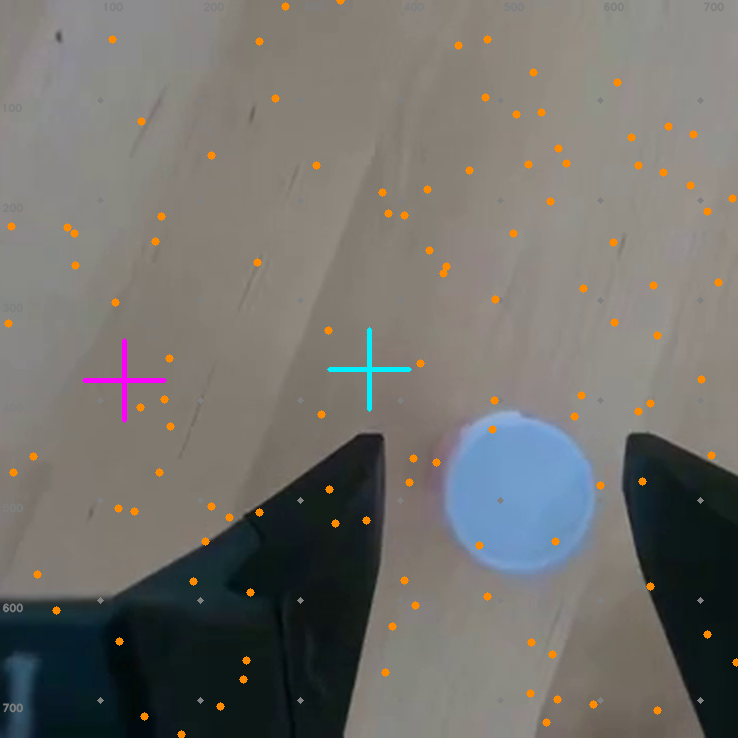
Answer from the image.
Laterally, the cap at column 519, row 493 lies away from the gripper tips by 0.4 cm to the right.
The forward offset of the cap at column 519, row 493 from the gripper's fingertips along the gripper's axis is 0.6 cm.
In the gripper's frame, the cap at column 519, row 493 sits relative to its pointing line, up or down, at 0.6 cm down.
